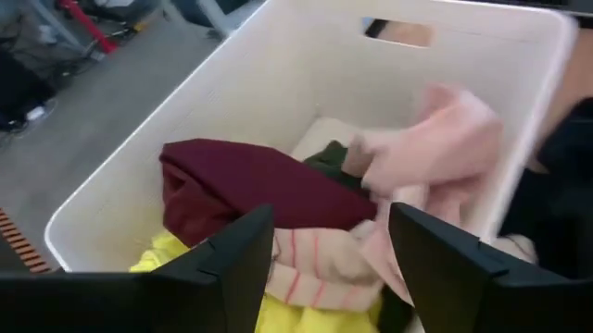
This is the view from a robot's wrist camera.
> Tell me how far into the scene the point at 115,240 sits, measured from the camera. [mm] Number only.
294
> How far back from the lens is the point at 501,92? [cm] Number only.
30.3
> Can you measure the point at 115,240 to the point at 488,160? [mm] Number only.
347
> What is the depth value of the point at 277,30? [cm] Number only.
37.2
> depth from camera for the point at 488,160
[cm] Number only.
23.9
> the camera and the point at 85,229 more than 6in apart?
yes
